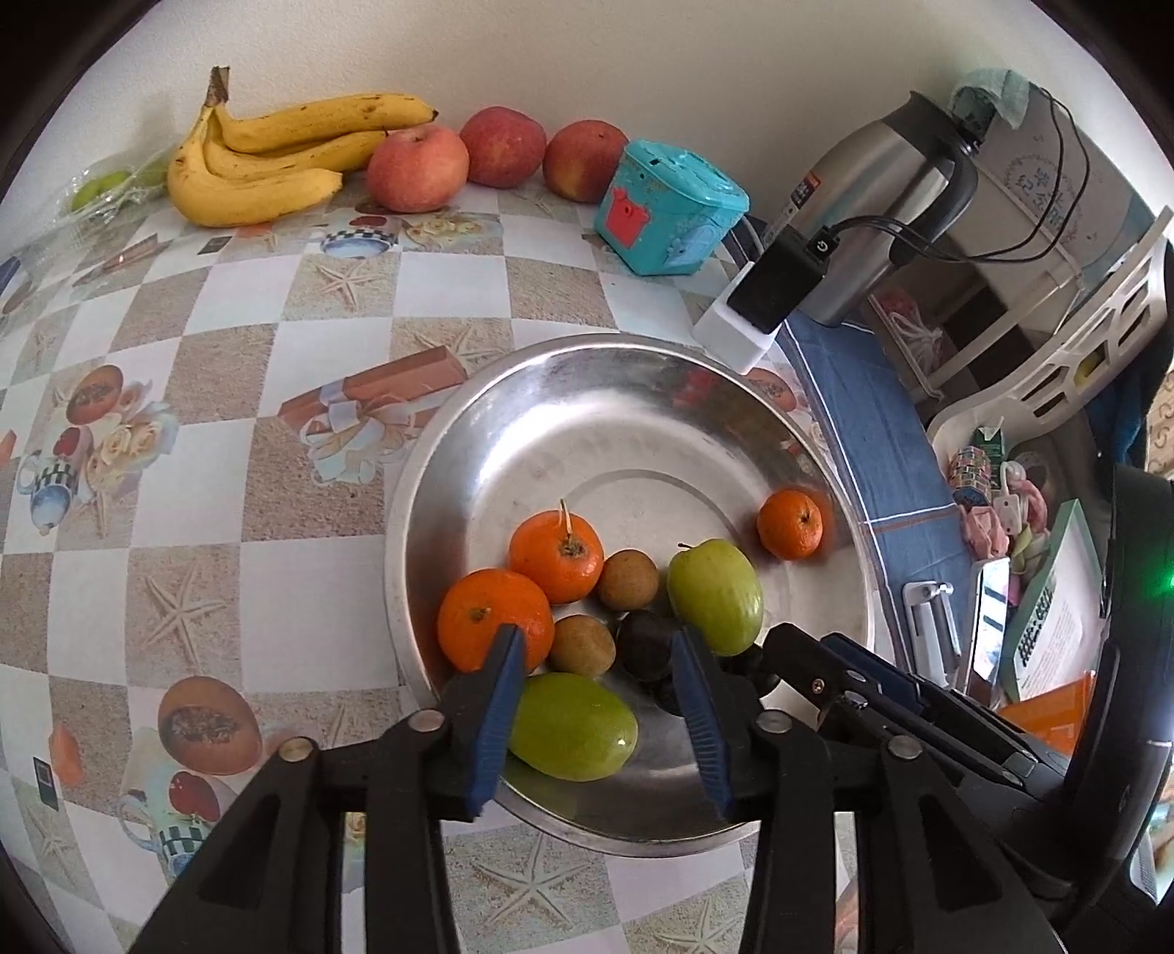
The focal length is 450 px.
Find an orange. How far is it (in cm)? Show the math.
Position in the image: (483, 601)
Edges: (437, 620), (552, 619)
Size in pixels = sqrt((552 - 437)^2 + (620 - 619)^2) = 115 px
True size ≈ 3.8 cm
Distance from the camera = focal length * true size / size in pixels = 450 * 3.8 / 115 = 14.9 cm
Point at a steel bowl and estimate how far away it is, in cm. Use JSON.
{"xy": [654, 442], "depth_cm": 23.4}
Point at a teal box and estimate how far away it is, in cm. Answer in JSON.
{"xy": [666, 210], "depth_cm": 24.0}
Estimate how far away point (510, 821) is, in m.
0.143
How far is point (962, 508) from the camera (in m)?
0.356
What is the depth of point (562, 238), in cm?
28.2
